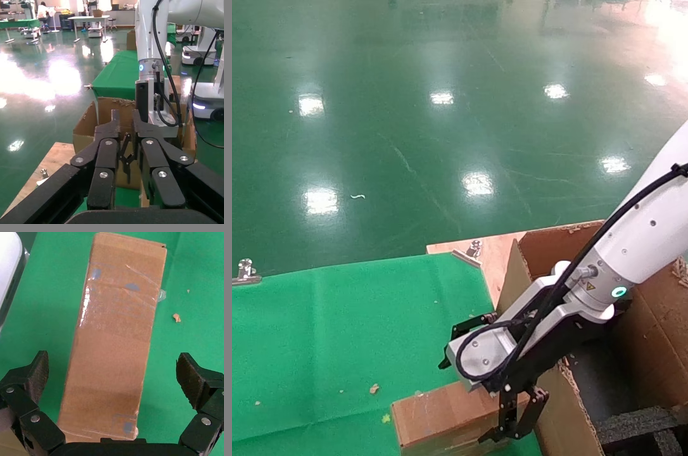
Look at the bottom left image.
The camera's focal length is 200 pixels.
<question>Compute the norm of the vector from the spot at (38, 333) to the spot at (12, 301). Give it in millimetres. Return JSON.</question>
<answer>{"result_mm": 78}</answer>
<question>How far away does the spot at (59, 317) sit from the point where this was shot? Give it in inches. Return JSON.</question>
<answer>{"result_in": 14.6}</answer>
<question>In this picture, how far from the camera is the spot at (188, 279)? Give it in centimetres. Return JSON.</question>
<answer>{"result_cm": 38.8}</answer>
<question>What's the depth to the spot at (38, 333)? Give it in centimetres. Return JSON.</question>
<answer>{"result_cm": 36.7}</answer>
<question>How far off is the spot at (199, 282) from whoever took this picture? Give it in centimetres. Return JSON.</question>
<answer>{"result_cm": 38.9}</answer>
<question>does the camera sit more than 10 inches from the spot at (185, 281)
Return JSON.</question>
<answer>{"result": true}</answer>
